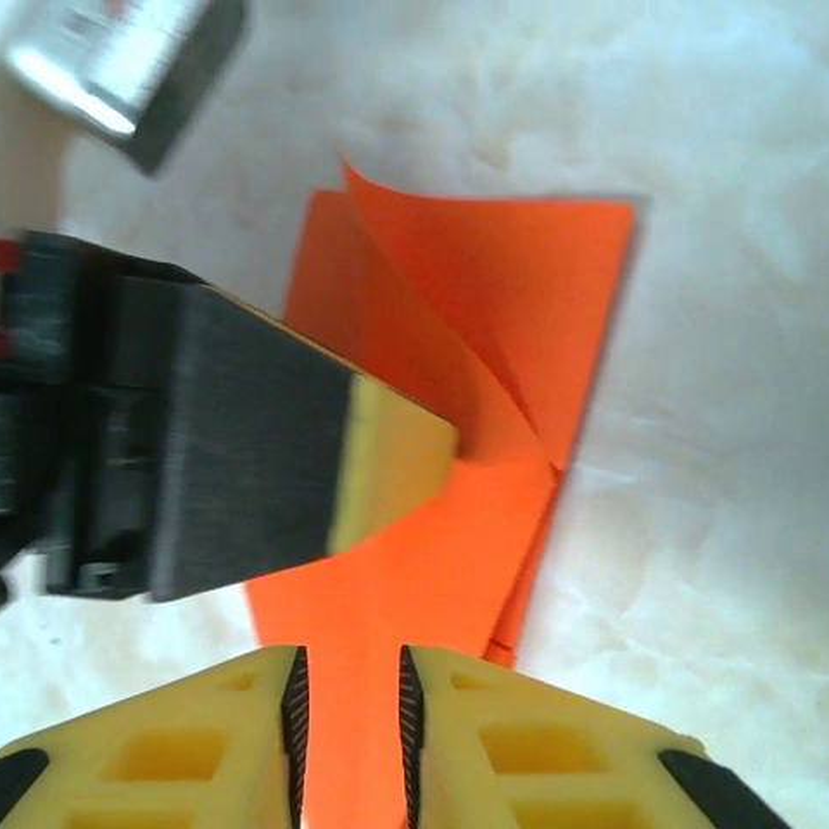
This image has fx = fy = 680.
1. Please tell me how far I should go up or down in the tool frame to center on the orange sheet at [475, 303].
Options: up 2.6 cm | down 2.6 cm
up 2.6 cm
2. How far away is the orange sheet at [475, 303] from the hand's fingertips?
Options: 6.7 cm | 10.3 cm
10.3 cm
